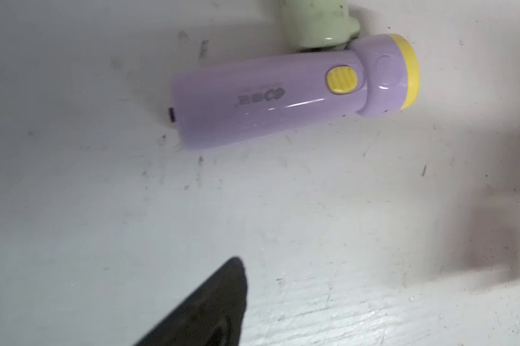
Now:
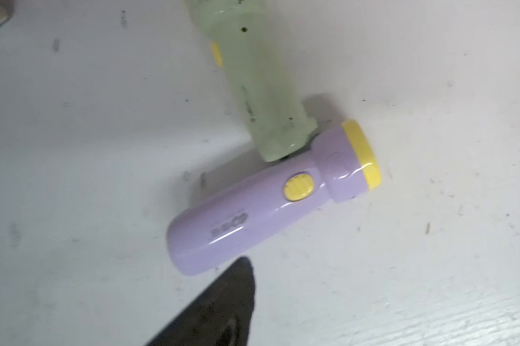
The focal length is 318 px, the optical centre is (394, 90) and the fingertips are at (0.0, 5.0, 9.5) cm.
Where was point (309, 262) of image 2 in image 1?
[308, 177]
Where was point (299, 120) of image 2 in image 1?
[345, 14]
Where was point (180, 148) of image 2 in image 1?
[182, 3]
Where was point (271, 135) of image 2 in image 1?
[319, 16]
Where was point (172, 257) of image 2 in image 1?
[176, 117]
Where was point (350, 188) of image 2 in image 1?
[388, 100]
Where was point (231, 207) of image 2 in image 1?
[267, 78]
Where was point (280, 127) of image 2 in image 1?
[330, 11]
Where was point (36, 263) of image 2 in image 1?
out of view
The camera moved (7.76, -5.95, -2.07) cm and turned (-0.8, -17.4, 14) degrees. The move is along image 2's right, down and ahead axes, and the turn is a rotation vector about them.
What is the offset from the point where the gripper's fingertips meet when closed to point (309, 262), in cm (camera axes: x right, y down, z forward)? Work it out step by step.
Same point in image 1: (308, 177)
Lens distortion: small
With the camera's turn undone = (308, 177) rotated by (0.8, 17.4, -14) degrees = (428, 176)
Shift in x = 428 − 309 = 119 px
Pixels from centre = 428 − 394 = 34 px
Depth = (focal length × move right − pixels from centre × move ahead) / shift = (318 × 7.76 − 34 × (-2.07)) / 119 = (2467.68 − (-70.38)) / 119 = 2538.06 / 119 = 21.3 cm
Right of the camera ≈ -5.7 cm
Down from the camera ≈ 10.8 cm
Offset = (right, down, depth) − fingertips = (-5.7, 10.8, 21.3) − (0.0, 5.0, 9.5) = (-5.7, 5.8, 11.8) cm
Between the fingers? no
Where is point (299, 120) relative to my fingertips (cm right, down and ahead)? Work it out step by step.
Same point in image 1: (345, 14)
Lens distortion: small
With the camera's turn undone = (345, 14) rotated by (0.8, 17.4, -14) degrees = (424, 12)
Shift in x = 424 − 299 = 125 px
Pixels from centre = 424 − 394 = 30 px
Depth = (focal length × move right − pixels from centre × move ahead) / shift = (318 × 7.76 − 30 × (-2.07)) / 125 = (2467.68 − (-62.1)) / 125 = 2529.78 / 125 = 20.2 cm
Right of the camera = (x − centre x) × depth / focal length = (299 − 394) × 20.2 / 318 = -6.0 cm
Down from the camera = (y − centre y) × depth / focal length = (120 − 90) × 20.2 / 318 = 1.9 cm
Offset = (right, down, depth) − fingertips = (-6.0, 1.9, 20.2) − (0.0, 5.0, 9.5) = (-6.0, -3.1, 10.7) cm
Between the fingers? no
